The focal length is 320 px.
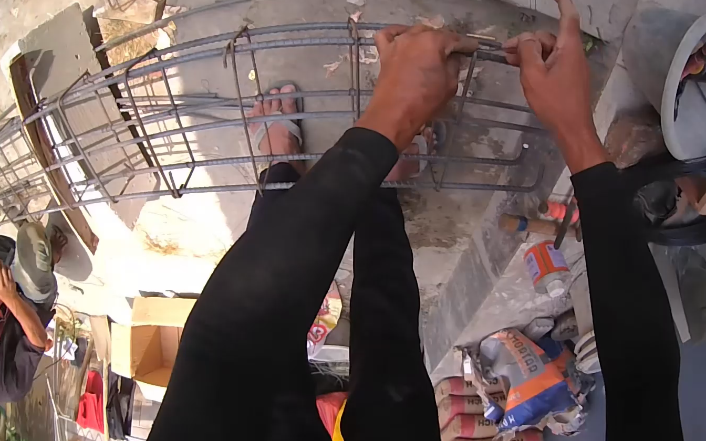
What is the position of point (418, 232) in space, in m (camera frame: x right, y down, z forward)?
(0.200, 0.037, 0.978)

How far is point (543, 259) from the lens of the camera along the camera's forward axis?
62.6 cm

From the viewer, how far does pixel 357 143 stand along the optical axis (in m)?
0.275

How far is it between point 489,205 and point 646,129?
503 mm

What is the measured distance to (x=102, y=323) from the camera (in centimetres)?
132.0

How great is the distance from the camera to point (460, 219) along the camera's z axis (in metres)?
0.910

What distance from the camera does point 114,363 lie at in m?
1.030

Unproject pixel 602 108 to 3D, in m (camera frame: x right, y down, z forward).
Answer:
(0.404, -0.210, 0.397)

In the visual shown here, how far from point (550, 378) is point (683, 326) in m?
0.477

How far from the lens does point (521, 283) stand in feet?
2.574

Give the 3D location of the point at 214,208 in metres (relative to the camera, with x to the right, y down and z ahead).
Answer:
(-0.409, -0.048, 0.890)

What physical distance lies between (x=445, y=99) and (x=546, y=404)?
0.946 meters

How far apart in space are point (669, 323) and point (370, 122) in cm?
34.3

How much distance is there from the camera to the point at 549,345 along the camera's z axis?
0.893m

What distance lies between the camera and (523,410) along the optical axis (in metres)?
0.758

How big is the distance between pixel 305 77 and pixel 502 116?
16.89 inches

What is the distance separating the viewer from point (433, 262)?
1101 mm
